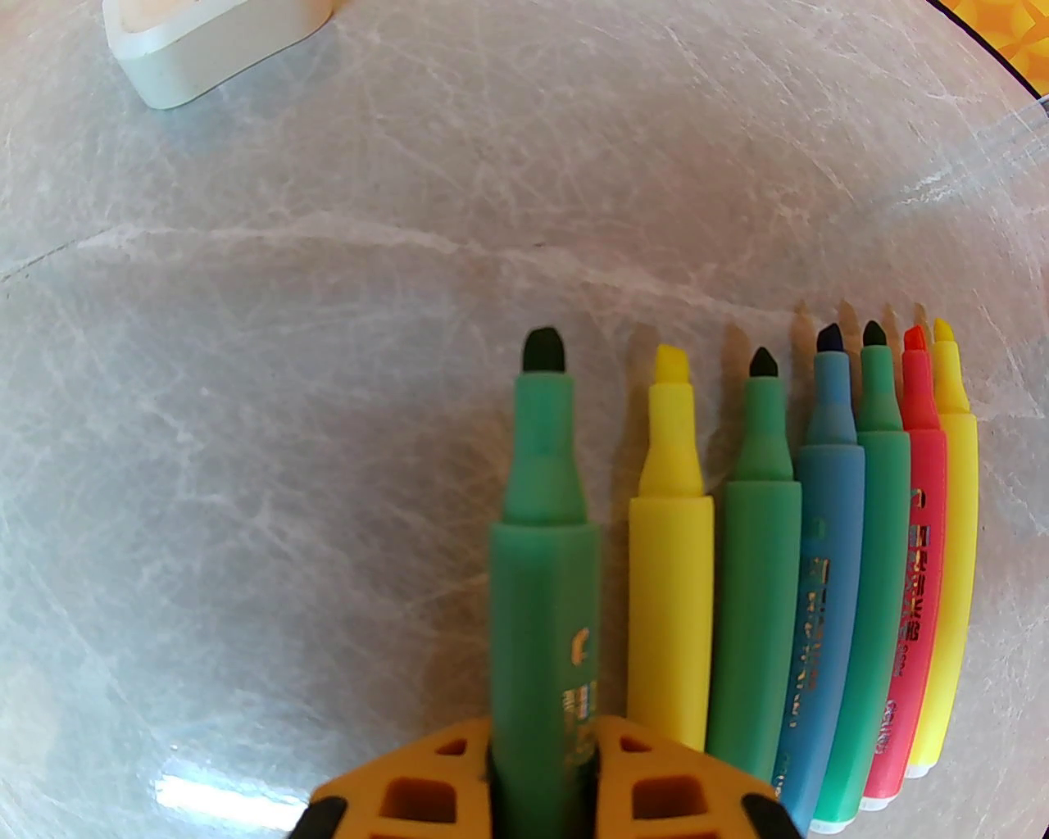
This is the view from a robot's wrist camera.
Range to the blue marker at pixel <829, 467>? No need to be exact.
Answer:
0.09 m
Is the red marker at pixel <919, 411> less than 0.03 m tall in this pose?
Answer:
Yes
